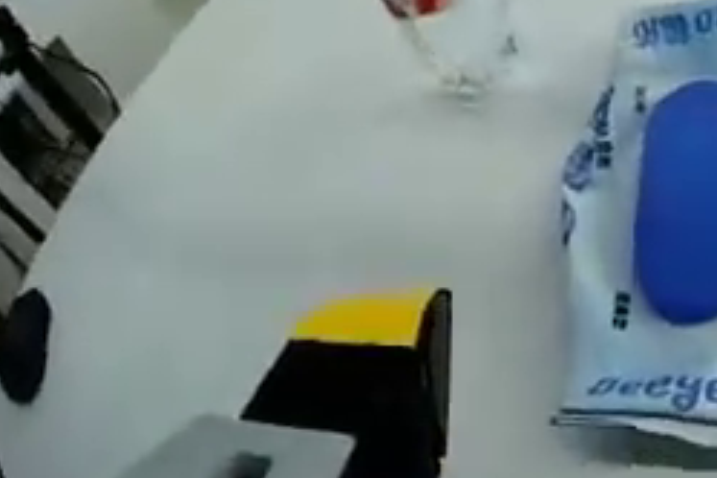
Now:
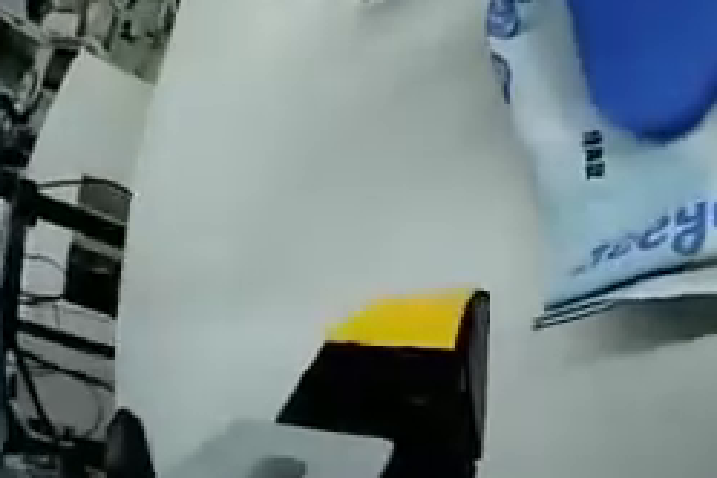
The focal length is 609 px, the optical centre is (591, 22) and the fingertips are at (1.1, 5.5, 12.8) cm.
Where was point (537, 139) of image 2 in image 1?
[580, 280]
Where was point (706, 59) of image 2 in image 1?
out of view
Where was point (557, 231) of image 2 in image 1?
[577, 356]
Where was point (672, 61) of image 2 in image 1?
[705, 268]
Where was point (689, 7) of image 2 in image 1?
out of view
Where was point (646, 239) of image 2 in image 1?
[651, 388]
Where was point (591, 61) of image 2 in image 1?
[642, 240]
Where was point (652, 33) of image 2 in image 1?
[697, 240]
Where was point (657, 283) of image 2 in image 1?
[653, 422]
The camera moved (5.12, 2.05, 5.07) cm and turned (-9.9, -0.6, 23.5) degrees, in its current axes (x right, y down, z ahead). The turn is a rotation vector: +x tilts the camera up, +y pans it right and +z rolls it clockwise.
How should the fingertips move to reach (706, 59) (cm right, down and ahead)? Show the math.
Same point in image 1: out of view, so can't triangulate
Depth by eye ≈ 17.8 cm
Right of the camera = (x − centre x) × depth / focal length = (706 − 591) × 17.8 / 609 = 3.4 cm
Down from the camera = (y − centre y) × depth / focal length = (59 − 22) × 17.8 / 609 = 1.1 cm
From the fingertips = (right, down, depth) − fingertips = (3.4, 1.1, 17.8) − (1.1, 5.5, 12.8) = (2.3, -4.4, 5.0) cm
Between the fingers? no
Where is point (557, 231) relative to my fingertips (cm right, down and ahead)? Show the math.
Same point in image 1: (577, 356)
Lens distortion: too large to triangulate
Depth by eye ≈ 17.9 cm
Right of the camera ≈ -1.1 cm
Down from the camera ≈ 6.4 cm
From the fingertips = (right, down, depth) − fingertips = (-1.1, 6.4, 17.9) − (1.1, 5.5, 12.8) = (-2.2, 0.9, 5.1) cm
Between the fingers? no
